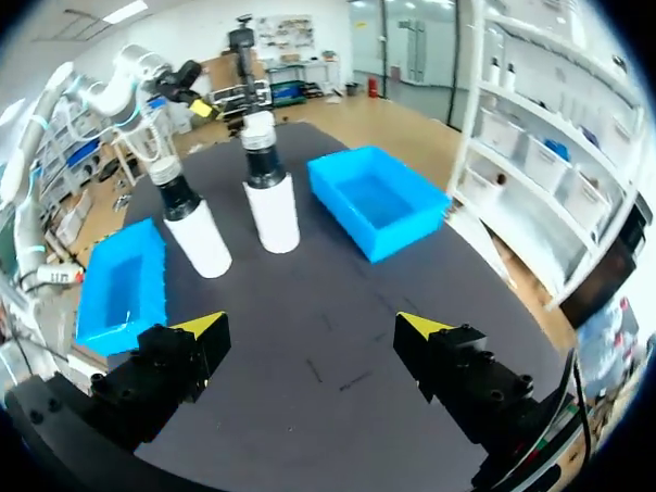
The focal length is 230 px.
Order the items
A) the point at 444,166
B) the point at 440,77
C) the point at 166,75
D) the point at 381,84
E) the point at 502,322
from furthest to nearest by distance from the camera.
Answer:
the point at 381,84
the point at 440,77
the point at 444,166
the point at 166,75
the point at 502,322

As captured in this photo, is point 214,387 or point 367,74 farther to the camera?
point 367,74

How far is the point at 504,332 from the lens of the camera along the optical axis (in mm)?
262

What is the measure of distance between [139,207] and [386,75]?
465.2cm

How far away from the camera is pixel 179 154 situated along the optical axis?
2444 mm

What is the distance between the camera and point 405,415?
210 millimetres

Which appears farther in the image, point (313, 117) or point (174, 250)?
point (313, 117)

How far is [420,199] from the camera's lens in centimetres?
40.8

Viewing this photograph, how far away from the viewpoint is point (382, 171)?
47.6 centimetres

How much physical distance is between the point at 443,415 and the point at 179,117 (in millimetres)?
4488

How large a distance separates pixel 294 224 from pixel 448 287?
10.38 inches

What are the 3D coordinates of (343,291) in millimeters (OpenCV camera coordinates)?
(23, 66, 329)

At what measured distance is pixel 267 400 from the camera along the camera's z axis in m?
0.227

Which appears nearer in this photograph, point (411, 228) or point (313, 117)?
point (411, 228)

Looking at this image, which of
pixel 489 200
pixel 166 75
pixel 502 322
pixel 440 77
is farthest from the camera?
pixel 440 77

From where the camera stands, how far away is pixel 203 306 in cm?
30.5

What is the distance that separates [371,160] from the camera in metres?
0.491

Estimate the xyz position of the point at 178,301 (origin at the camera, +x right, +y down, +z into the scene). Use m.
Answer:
(-0.241, 0.093, 0.309)

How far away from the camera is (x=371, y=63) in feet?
11.589

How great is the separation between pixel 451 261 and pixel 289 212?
0.280 metres

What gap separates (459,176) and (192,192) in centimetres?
177.4

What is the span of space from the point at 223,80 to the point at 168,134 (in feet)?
4.752

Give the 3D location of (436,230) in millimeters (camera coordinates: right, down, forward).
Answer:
(204, -27, 400)
